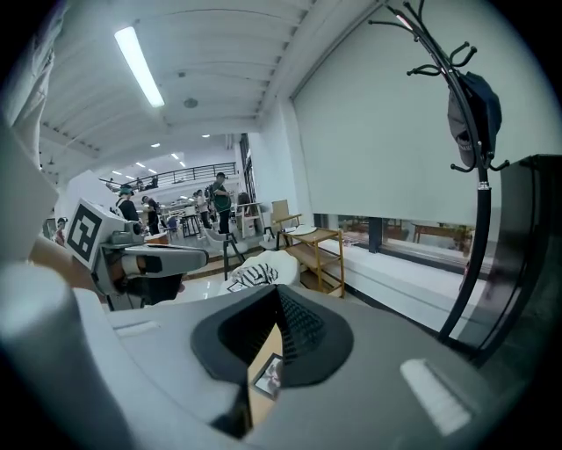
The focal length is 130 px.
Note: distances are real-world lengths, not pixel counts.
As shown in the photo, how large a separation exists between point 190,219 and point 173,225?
2.356 feet

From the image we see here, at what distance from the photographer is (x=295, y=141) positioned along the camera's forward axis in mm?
1715

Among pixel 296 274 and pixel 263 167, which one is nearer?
pixel 296 274

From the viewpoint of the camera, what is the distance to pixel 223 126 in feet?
7.57

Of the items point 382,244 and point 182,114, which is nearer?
point 382,244

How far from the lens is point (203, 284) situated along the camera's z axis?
1.72 meters

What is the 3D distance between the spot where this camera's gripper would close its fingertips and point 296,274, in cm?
101.5

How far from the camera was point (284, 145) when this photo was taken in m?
1.78

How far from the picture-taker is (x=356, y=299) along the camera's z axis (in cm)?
104.4

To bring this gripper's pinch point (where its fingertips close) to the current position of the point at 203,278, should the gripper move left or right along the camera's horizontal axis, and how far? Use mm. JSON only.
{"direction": "left", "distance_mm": 1198}

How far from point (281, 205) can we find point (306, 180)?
0.67 metres

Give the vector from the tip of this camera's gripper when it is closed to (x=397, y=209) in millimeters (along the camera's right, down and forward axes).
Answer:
(913, -142, 693)

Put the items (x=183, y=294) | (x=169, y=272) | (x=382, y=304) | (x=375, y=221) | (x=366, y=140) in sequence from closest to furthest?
(x=169, y=272) → (x=382, y=304) → (x=366, y=140) → (x=375, y=221) → (x=183, y=294)

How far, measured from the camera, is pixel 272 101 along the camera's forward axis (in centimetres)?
179.1

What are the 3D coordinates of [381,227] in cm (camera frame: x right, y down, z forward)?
(97.8, 5.5, 106.0)

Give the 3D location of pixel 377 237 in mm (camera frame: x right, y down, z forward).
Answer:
(930, 153, 1063)

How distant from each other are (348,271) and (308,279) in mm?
491

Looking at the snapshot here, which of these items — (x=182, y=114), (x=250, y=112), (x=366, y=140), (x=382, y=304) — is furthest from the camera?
(x=250, y=112)

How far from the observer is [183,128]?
6.635 ft

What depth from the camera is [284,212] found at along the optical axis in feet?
7.30

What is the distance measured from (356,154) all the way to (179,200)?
18.596 ft

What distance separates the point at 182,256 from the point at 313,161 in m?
1.79

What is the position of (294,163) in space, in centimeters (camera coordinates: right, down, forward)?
(23.6, -81.1, 174.5)

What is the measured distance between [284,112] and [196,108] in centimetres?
159.8

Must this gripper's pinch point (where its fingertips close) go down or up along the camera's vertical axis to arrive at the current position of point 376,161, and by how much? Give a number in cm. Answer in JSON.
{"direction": "up", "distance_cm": 54.0}

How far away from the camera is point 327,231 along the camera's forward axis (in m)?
1.12

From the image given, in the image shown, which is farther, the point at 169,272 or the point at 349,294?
the point at 349,294
